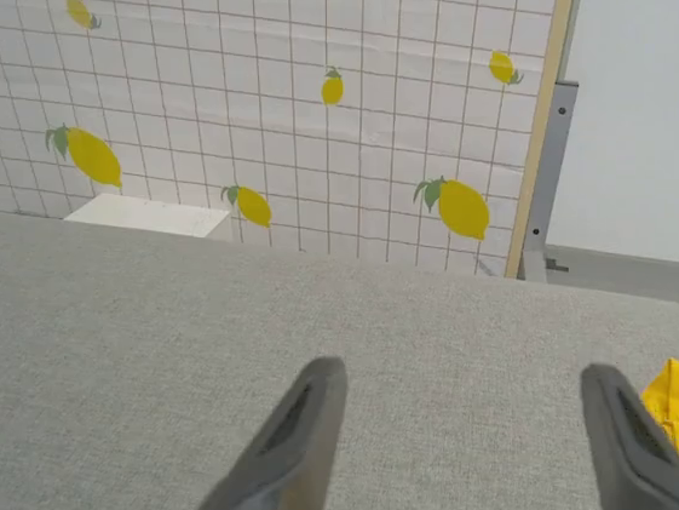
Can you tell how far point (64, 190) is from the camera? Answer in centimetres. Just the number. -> 108.0
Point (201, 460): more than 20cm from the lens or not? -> Yes
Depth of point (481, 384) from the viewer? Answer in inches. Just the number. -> 12.4
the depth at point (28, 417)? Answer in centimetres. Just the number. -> 29.4
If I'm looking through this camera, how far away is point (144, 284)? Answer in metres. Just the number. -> 0.405
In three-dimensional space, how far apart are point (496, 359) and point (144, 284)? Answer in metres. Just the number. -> 0.227
